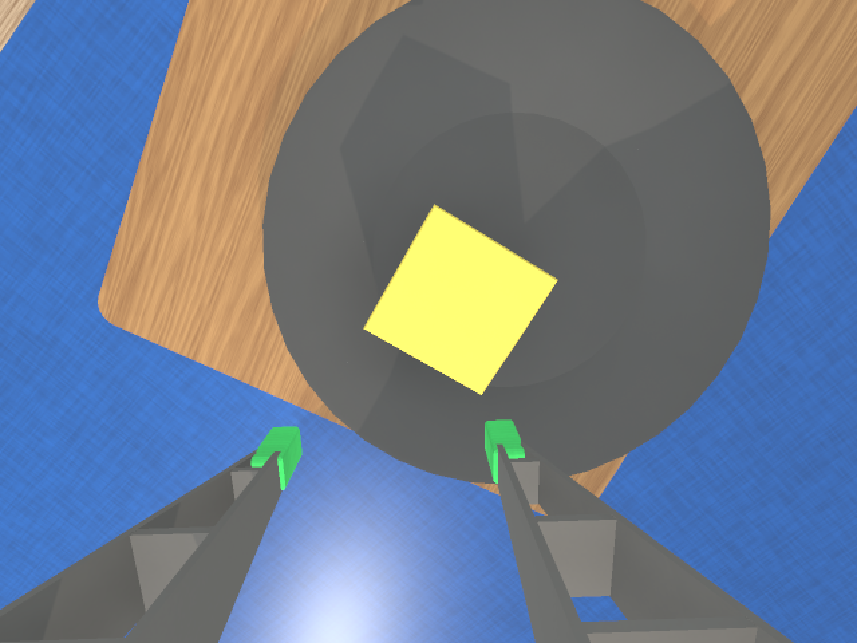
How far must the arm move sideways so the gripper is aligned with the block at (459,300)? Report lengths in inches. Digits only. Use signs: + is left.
-0.9
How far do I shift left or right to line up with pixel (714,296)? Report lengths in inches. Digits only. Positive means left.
-5.7
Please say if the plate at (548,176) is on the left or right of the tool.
right
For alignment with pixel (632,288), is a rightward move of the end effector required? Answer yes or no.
Yes.
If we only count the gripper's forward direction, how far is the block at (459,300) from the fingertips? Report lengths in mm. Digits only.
49
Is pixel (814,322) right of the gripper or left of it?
right
